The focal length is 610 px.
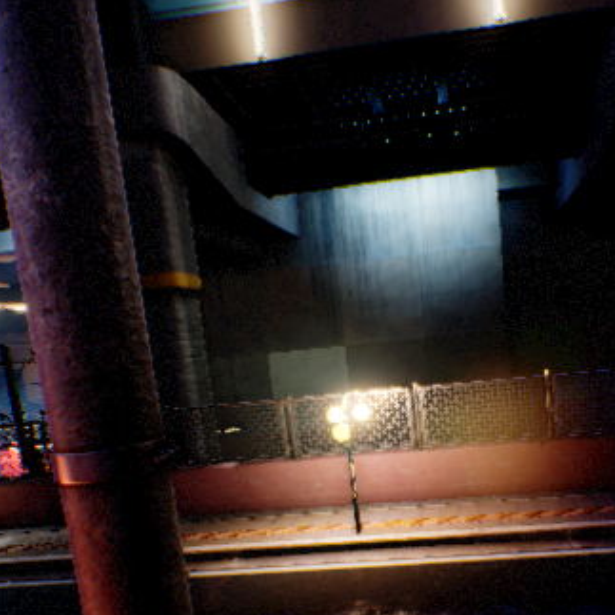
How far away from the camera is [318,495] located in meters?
11.7

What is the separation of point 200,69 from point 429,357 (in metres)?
12.0

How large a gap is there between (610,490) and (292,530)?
591 centimetres

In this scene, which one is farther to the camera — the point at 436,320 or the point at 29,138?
the point at 436,320

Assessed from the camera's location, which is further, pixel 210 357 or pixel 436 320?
pixel 210 357

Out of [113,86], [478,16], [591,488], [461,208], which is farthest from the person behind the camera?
[461,208]

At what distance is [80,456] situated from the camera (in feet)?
3.85

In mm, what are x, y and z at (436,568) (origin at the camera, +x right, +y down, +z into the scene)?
(1924, 3877, 8339)

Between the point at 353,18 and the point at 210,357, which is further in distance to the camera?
the point at 210,357

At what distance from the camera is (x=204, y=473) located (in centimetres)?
1232

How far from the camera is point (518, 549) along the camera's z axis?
8.55m

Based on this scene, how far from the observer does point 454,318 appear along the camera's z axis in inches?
866

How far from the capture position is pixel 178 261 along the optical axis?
14599mm

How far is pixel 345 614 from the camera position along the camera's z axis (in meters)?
7.33

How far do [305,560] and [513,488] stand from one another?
421cm

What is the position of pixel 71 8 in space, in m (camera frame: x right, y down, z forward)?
(-0.39, -0.50, 1.26)

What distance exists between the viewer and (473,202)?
21972 mm

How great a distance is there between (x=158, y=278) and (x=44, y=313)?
44.2ft

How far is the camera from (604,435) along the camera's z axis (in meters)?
10.5

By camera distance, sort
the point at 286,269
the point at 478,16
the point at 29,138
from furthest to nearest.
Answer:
the point at 286,269
the point at 478,16
the point at 29,138

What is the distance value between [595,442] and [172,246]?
9857 millimetres

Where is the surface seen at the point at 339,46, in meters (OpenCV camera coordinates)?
(0.86, -5.34, 14.26)

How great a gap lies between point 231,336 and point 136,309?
23037mm
